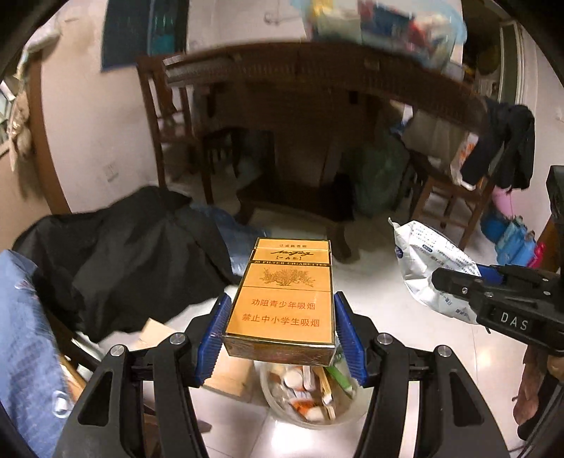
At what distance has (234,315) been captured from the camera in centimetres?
10.4

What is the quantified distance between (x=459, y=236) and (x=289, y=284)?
147.4 cm

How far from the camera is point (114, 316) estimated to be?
49.8 cm

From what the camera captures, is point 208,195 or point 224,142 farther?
point 224,142

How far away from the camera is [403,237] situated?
0.145m

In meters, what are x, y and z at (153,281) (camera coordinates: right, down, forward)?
(-0.403, 0.130, 0.589)

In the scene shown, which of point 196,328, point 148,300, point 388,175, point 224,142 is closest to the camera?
point 196,328

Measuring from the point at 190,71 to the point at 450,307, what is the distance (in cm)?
53.3

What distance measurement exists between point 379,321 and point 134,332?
847 millimetres

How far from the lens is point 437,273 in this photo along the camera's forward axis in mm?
130

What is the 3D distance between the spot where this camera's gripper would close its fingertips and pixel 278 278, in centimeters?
1.6

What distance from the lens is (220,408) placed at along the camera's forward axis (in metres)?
0.436

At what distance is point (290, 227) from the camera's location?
1.021 metres

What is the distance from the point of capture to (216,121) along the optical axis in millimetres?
514

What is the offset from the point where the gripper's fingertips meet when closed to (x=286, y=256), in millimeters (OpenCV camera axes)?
(3, -24, 5)

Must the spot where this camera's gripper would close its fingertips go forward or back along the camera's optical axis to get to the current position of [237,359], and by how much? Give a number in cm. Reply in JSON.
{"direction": "forward", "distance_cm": 21.9}

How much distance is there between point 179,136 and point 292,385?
1137 mm

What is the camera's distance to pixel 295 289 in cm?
11.4

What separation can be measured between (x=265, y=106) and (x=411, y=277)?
481 millimetres

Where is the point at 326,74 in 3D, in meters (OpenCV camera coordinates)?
(0.072, -0.264, 0.266)

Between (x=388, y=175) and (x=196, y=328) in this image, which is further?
(x=388, y=175)

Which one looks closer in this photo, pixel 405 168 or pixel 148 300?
pixel 148 300

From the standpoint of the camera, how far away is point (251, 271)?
0.419 ft

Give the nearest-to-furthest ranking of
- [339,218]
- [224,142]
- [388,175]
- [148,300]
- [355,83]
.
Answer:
[355,83] → [148,300] → [339,218] → [388,175] → [224,142]

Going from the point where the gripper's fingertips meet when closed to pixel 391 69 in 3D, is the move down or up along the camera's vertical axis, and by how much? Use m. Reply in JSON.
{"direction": "up", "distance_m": 0.291}

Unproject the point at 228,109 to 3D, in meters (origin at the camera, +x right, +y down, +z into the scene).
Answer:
(-0.138, -0.342, 0.480)

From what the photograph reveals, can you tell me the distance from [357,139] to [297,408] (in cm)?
62.5
